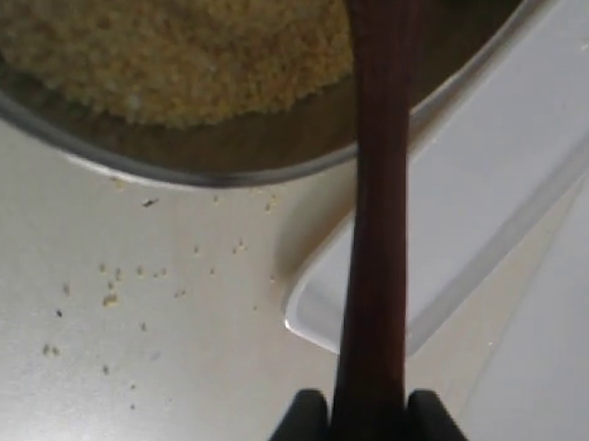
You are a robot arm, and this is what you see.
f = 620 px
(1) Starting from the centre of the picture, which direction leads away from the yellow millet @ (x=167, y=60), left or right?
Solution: right
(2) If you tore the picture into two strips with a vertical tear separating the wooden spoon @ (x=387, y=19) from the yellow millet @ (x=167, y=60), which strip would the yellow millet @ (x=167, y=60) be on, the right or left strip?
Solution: left
